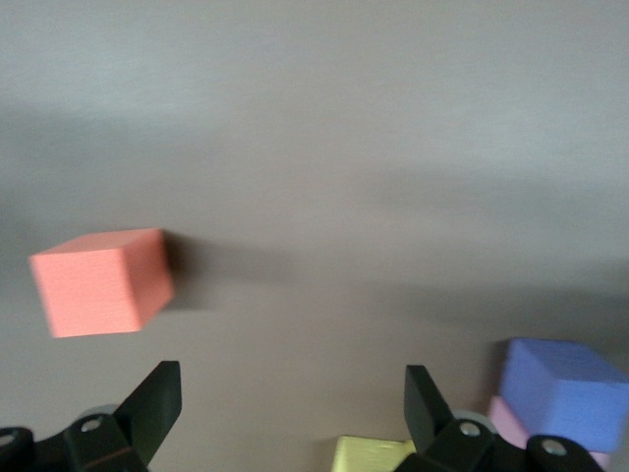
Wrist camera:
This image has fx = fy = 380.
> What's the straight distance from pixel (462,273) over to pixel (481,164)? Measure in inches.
Roughly 3.5 inches
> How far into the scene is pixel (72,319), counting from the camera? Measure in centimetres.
Roughly 25.8 centimetres
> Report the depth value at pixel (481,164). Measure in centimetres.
Roughly 28.7 centimetres
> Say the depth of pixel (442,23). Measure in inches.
Roughly 10.3 inches
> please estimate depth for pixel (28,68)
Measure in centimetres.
Roughly 27.1 centimetres
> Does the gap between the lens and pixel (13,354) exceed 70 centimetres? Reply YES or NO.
NO
